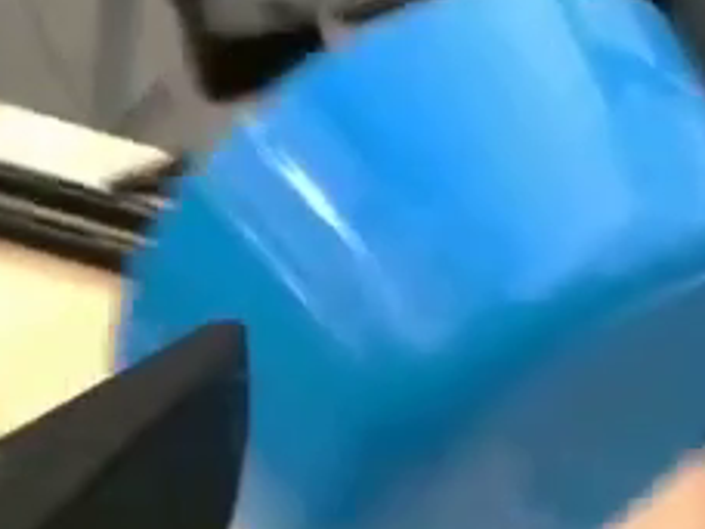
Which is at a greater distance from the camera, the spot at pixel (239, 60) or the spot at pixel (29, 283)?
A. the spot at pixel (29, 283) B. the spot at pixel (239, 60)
A. the spot at pixel (29, 283)

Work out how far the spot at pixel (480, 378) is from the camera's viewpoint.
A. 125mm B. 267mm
A. 125mm

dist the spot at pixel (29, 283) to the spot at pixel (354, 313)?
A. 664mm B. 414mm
A. 664mm

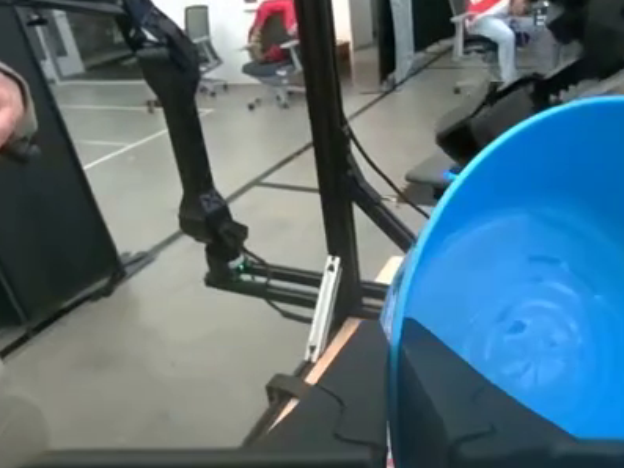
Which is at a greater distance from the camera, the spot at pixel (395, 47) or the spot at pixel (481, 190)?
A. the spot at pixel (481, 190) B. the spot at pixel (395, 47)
B. the spot at pixel (395, 47)

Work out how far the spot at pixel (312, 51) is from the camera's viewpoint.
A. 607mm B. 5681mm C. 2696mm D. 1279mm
A. 607mm

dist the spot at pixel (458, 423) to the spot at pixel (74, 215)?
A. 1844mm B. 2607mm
B. 2607mm

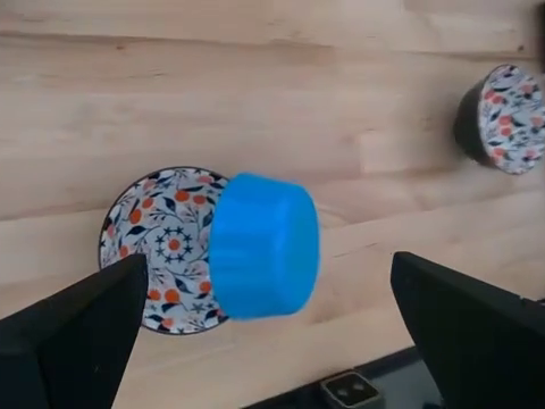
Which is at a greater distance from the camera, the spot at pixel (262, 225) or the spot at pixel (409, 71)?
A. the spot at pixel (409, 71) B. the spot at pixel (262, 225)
A. the spot at pixel (409, 71)

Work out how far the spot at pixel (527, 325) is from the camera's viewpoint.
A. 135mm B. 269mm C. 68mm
C. 68mm

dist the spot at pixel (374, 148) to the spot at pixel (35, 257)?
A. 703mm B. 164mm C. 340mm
C. 340mm

